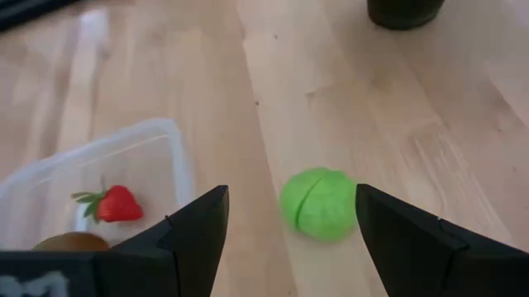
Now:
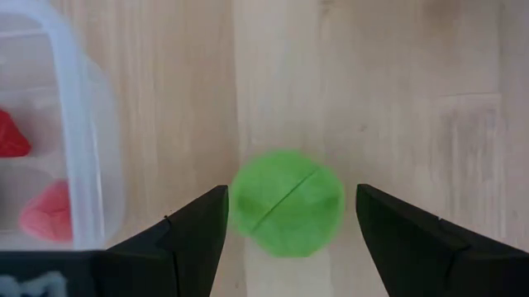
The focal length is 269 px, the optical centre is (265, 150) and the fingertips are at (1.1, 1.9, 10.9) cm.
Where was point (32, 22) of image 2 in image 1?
[160, 132]
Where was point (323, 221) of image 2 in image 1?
[341, 211]
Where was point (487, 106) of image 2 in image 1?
[432, 123]
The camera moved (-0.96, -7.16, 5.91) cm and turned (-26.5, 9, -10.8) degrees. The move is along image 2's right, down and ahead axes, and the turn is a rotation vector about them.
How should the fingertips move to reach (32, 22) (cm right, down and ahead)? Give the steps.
Same point in image 1: (160, 132)
Lens distortion: small
With the camera's turn undone = (160, 132) rotated by (26.5, -9, 10.8) degrees = (102, -47)
Shift in x = 102 - 32 = 70 px
Pixels from centre = 102 - 265 = -163 px
Depth = (focal length * move right - pixels from centre * move ahead) / shift = (269 * (-0.96) - (-163) * 5.91) / 70 = (-258.24 - (-963.33)) / 70 = 705.09 / 70 = 10.1 cm
Right of the camera ≈ -8.9 cm
Down from the camera ≈ -4.9 cm
Offset = (right, down, depth) - fingertips = (-8.9, -4.9, 10.1) - (1.1, 1.9, 10.9) = (-10.0, -6.8, -0.8) cm
Would closing now pinch that exact spot? no
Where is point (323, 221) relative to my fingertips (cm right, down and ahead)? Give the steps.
Same point in image 1: (341, 211)
Lens distortion: small
With the camera's turn undone = (341, 211) rotated by (26.5, -9, 10.8) degrees = (296, 94)
Shift in y = 94 - 221 = -127 px
Pixels from centre = 94 - 150 = -56 px
Depth = (focal length * move down - pixels from centre * move ahead) / shift = (269 * (-7.16) - (-56) * 5.91) / (-127) = (-1926.04 - (-330.96)) / (-127) = -1595.08 / (-127) = 12.6 cm
Right of the camera = (x - centre x) * depth / focal length = (323 - 265) * 12.6 / 269 = 2.7 cm
Down from the camera = (y - centre y) * depth / focal length = (221 - 150) * 12.6 / 269 = 3.3 cm
Offset = (right, down, depth) - fingertips = (2.7, 3.3, 12.6) - (1.1, 1.9, 10.9) = (1.6, 1.4, 1.7) cm
Would closing now pinch that exact spot? no
